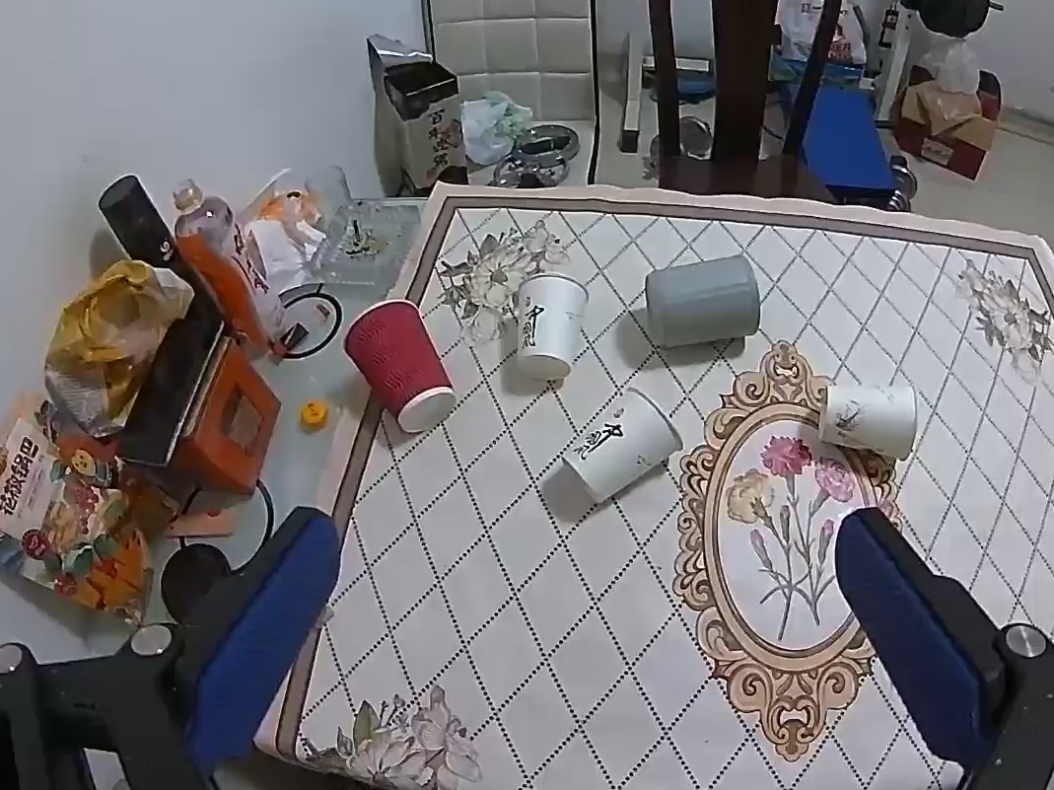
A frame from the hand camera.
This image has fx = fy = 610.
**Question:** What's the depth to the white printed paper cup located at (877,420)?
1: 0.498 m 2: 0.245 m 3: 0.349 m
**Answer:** 1: 0.498 m

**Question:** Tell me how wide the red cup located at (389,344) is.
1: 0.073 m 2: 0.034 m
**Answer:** 1: 0.073 m

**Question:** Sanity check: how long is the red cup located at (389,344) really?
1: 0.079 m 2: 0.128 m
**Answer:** 2: 0.128 m

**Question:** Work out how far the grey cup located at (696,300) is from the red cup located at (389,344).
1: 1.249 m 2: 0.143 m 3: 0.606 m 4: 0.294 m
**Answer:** 4: 0.294 m

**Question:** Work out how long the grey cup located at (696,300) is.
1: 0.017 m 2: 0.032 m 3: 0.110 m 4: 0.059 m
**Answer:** 3: 0.110 m

